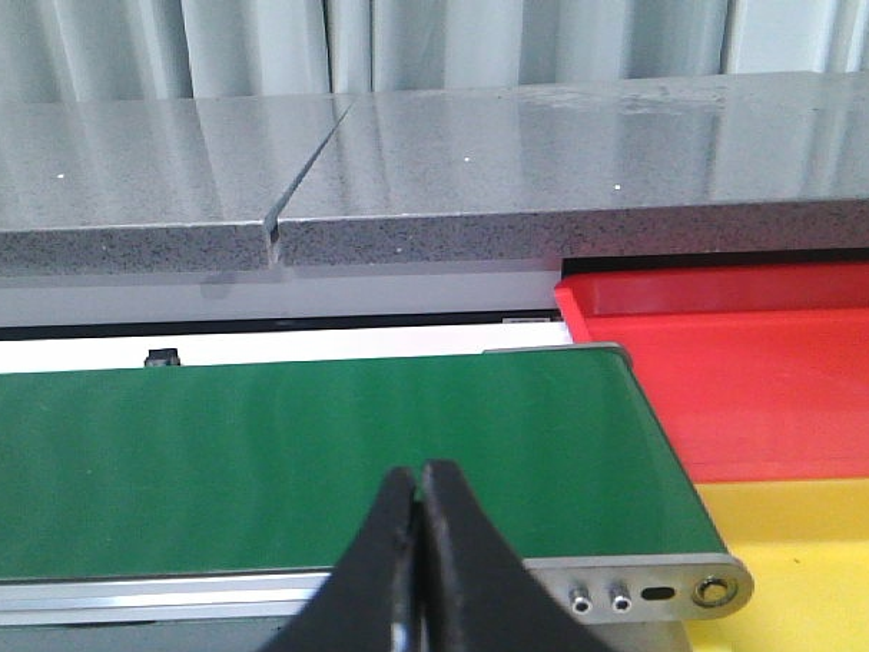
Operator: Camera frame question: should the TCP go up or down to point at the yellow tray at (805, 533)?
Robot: down
